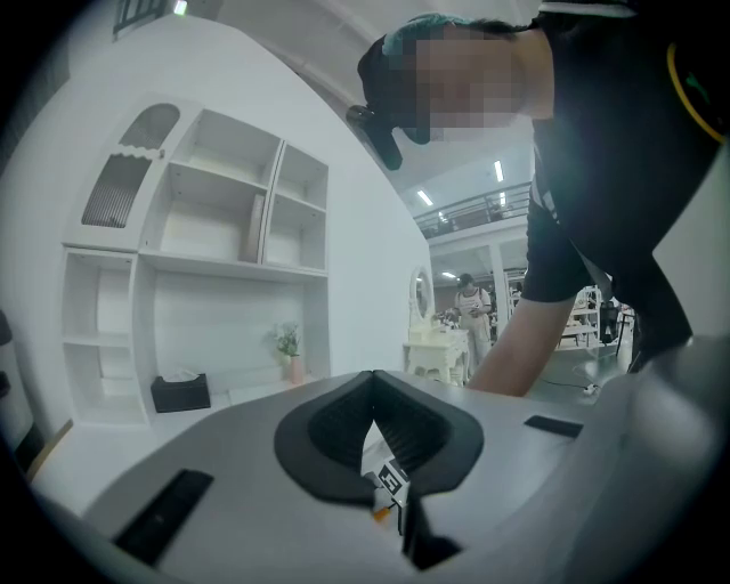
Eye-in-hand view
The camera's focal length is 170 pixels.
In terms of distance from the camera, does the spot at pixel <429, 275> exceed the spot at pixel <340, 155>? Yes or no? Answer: yes
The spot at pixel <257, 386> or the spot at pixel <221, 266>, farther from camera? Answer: spot at pixel <257, 386>
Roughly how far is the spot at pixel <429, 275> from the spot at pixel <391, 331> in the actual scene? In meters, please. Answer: 1.48
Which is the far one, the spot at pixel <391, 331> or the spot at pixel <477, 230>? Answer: spot at pixel <477, 230>
